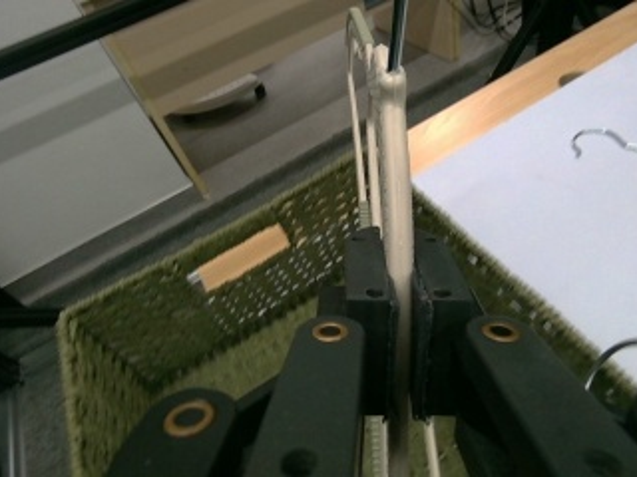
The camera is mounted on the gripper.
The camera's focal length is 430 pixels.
Query: Find the depth of the spot at pixel <68, 154>. Give it in cm. Answer in a sentence.
Result: Looking through the camera, the spot at pixel <68, 154> is about 128.6 centimeters away.
Query: What's the range from the camera to the spot at pixel <166, 285>? Give it in cm. Answer in a sentence.
Result: In this image, the depth of the spot at pixel <166, 285> is roughly 33.0 centimeters.
Query: Camera-to-thin bar at <401, 239> range? Give it in cm. Answer in a sentence.
Result: From the lens, the thin bar at <401, 239> is about 8.9 centimeters away.
Query: At what distance from the camera does the spot at pixel <2, 185> appear? Give it in cm. Answer in a sentence.
Result: From the viewpoint of this photo, the spot at pixel <2, 185> is 125.0 centimeters away.
Query: Does the spot at pixel <128, 400> lie beyond 20 centimeters of the camera?
Result: Yes
Query: I'm wondering how far the thin bar at <401, 239> is from the spot at pixel <389, 20>. Give it in cm. Answer in a sentence.
Result: The spot at pixel <389, 20> and the thin bar at <401, 239> are 223.0 centimeters apart.
Query: Is the spot at pixel <299, 158> less than 300 centimeters out from the lens?
Result: Yes
Query: How far away from the viewer does the spot at pixel <458, 332> sit? Give it in cm. Answer in a sentence.
Result: The estimated depth of the spot at pixel <458, 332> from the camera is 7.8 centimeters.
